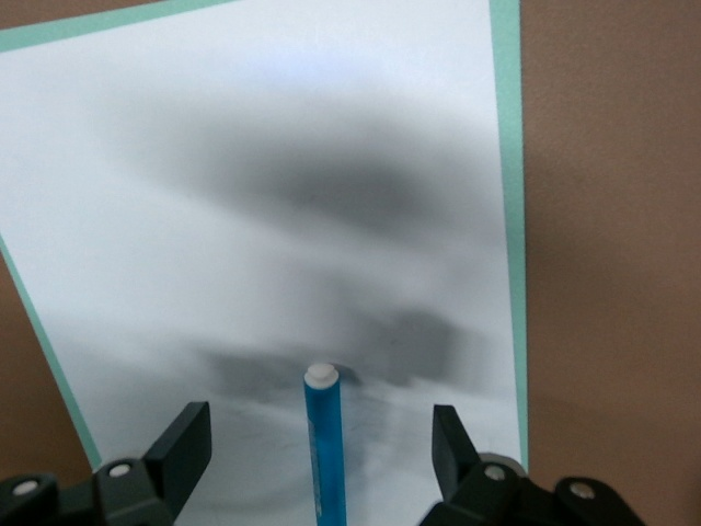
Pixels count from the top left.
The segment joining the point at [297, 157] and the blue marker located at [324, 444] has a length of 4.9 inches.
The estimated depth of the blue marker located at [324, 444] from the camera is 7.5 inches.
The point at [592, 370] has a depth from the camera of 7.5 inches.
Between the point at [284, 216] and the point at [85, 390], the object deeper in the scene is the point at [85, 390].
